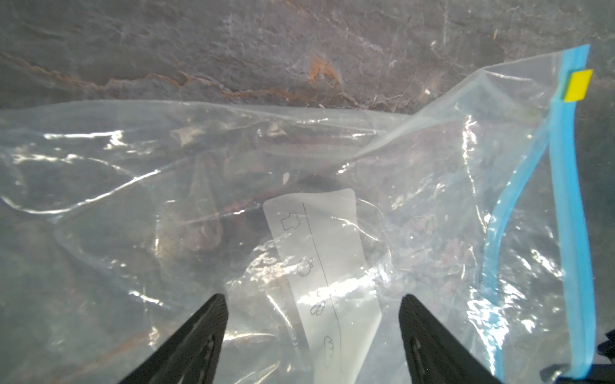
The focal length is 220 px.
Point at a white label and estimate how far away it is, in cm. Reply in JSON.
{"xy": [310, 220], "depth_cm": 12.9}
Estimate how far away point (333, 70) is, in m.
0.121
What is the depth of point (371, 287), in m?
0.149
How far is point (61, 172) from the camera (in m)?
0.091
